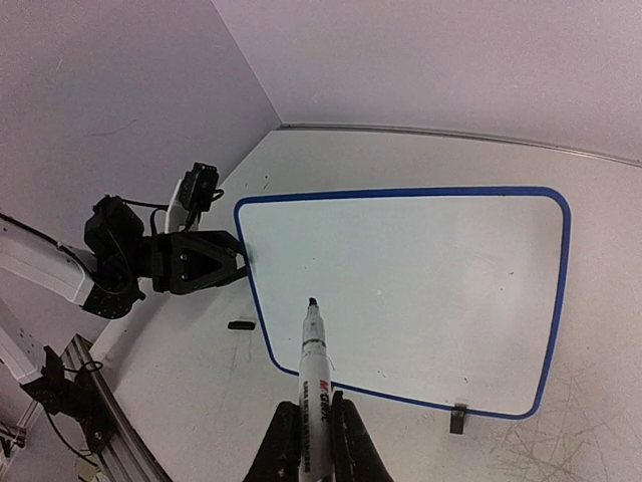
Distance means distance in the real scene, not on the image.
Prompt: Let me check the distance from pixel (x=599, y=174) to pixel (x=137, y=196).
Response: About 85.2 centimeters.

Prompt: What's the depth of pixel (x=178, y=97) in this frame?
Response: About 68.0 centimeters.

Prompt: Hey, which is nearer the camera, pixel (x=599, y=174) or the marker located at (x=314, y=362)?
Response: The marker located at (x=314, y=362).

Prompt: Under 89 centimeters from the camera, pixel (x=70, y=461)? Reply YES or NO.
Response: YES.

